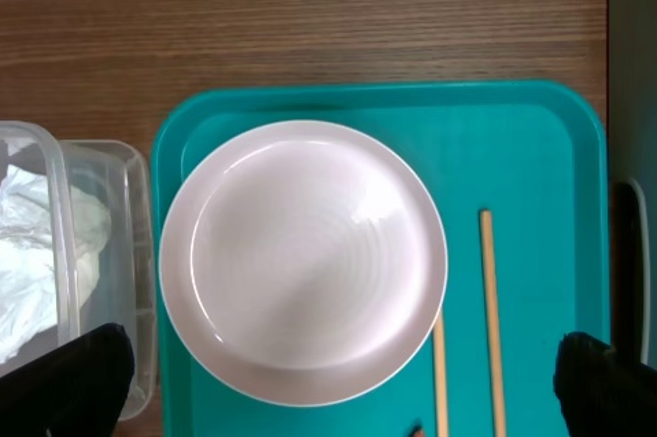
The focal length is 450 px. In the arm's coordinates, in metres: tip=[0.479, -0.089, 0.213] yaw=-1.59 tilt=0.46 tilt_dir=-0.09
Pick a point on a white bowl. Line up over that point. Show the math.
White bowl: pixel (303, 260)
Where the gripper would land: (332, 240)
Offset right in the picture ≈ -0.020 m
Offset up in the picture ≈ -0.013 m
Picture right, in the arm's axes = (cos(yaw), sin(yaw)) = (cos(-1.59), sin(-1.59)) = (-0.019, -1.000)
Picture up, in the arm's axes = (-sin(yaw), cos(yaw)) = (1.000, -0.019)
Move = offset right × picture right + offset up × picture up = -0.020 × (-0.019, -1.000) + (-0.013) × (1.000, -0.019) = (-0.013, 0.020) m
New position = tip + move = (0.479, -0.089) + (-0.013, 0.020) = (0.466, -0.069) m
Length of the move = √((-0.013)² + 0.020²) = 0.024 m
Lined up to begin with (within 0.02 m)? 0.024 ≥ 0.02, so no
